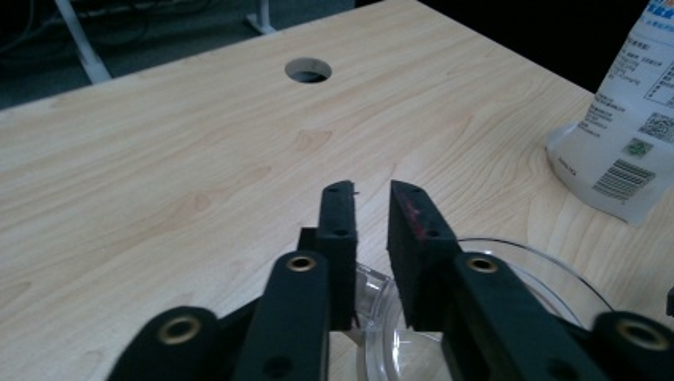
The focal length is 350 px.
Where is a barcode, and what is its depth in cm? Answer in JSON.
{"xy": [625, 178], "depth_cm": 25.5}
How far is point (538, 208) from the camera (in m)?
0.276
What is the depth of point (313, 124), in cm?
31.0
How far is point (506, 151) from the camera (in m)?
0.315
